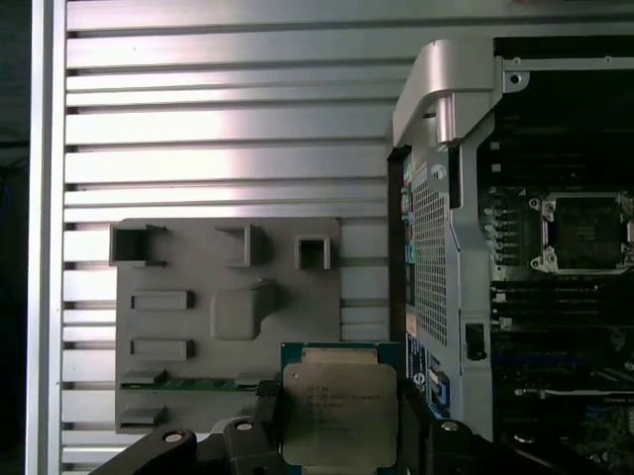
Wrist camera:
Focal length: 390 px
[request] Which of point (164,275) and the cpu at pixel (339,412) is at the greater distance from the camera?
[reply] Point (164,275) is farther.
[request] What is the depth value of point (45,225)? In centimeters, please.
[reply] Its depth is about 39.8 centimetres.
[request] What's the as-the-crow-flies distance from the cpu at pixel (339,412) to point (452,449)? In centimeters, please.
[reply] Somewhere around 5.3 centimetres.
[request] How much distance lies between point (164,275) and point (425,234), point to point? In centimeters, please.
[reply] The distance is about 25.0 centimetres.
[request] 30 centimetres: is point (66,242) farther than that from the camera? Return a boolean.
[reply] true
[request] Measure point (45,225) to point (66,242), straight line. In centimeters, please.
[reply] Roughly 3.1 centimetres.
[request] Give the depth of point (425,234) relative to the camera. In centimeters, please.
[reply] 29.1 centimetres, roughly.
